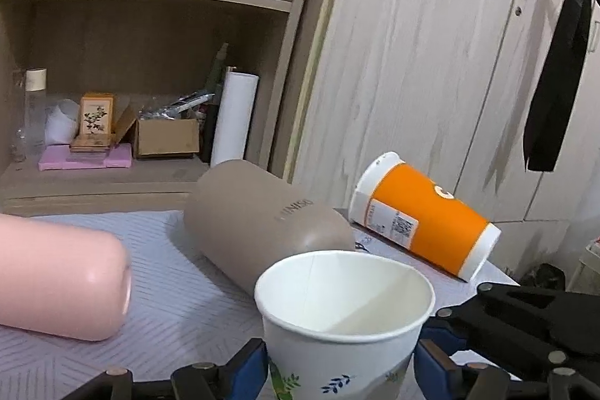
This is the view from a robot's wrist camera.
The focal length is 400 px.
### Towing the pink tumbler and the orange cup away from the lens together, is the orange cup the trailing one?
No

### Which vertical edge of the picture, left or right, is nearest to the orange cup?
Right

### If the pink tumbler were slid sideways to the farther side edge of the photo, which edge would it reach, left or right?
Right

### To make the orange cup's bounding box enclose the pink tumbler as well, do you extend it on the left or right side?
Left

